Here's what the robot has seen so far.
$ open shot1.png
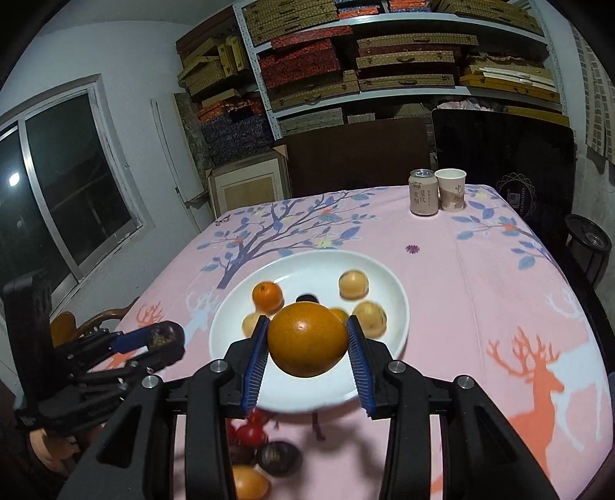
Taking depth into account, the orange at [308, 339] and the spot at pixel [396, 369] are 4 centimeters apart.
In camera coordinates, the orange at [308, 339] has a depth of 10 centimeters.
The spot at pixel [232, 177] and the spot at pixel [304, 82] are 79 centimeters apart.
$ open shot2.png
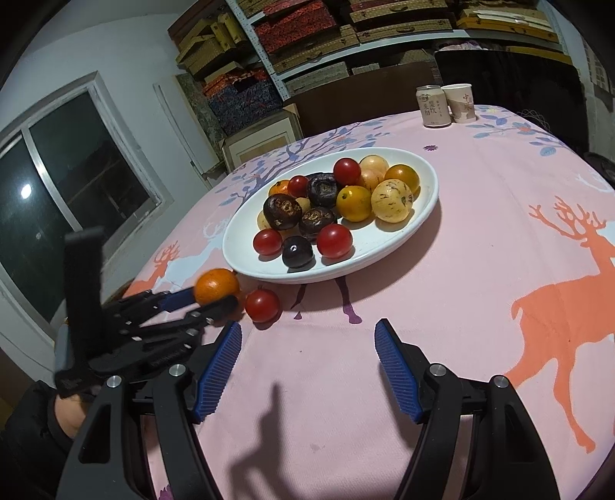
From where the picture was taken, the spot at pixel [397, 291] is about 17 centimeters away.
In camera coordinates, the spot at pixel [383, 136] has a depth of 44 centimeters.
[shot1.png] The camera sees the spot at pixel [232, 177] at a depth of 148 centimeters.
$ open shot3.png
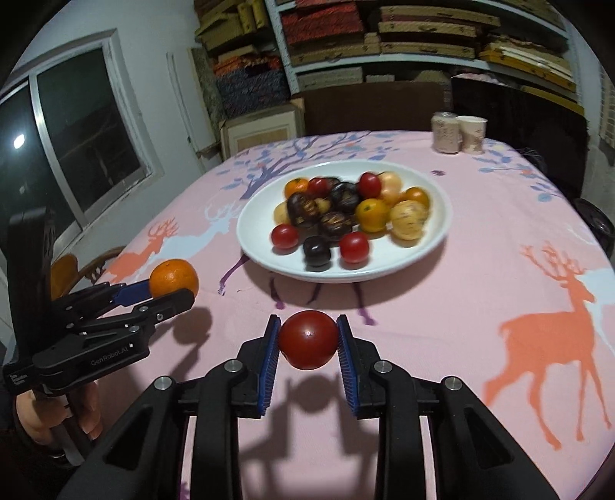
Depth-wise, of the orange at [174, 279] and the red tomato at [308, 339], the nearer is the red tomato.
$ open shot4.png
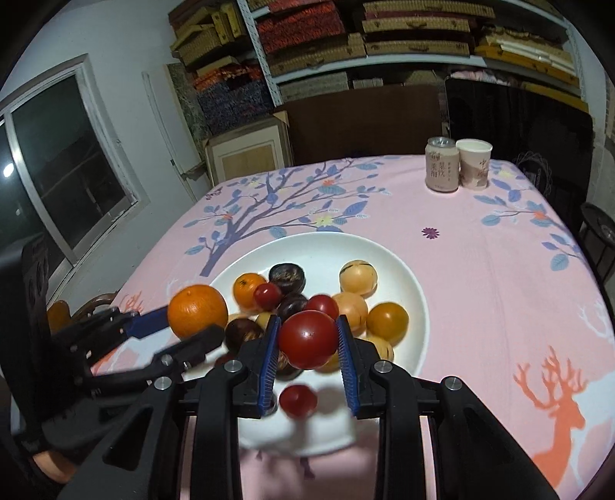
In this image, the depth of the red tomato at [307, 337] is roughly 10 centimeters.
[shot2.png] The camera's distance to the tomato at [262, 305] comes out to 19 centimeters.
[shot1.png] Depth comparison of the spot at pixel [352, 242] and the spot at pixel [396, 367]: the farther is the spot at pixel [352, 242].
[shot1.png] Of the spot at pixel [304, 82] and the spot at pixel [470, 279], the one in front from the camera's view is the spot at pixel [470, 279].
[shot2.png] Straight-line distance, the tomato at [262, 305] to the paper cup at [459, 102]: 52 centimeters.
